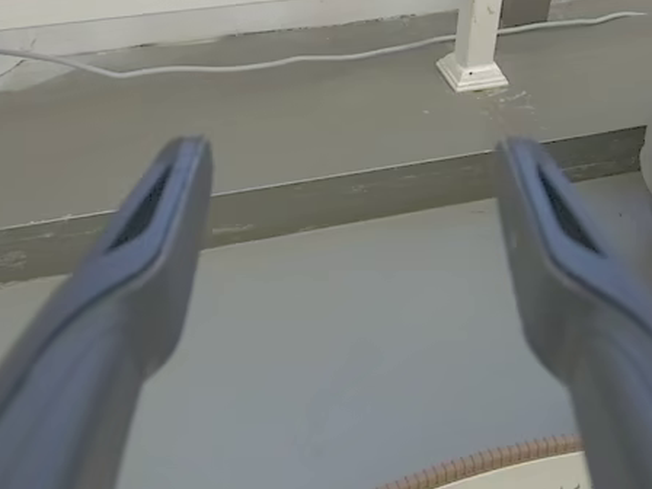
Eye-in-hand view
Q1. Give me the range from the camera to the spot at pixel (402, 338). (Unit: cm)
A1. 71.1 centimeters or so.

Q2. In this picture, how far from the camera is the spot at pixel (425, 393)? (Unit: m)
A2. I'd say 0.673 meters.

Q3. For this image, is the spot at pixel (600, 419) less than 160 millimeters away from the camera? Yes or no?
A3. yes

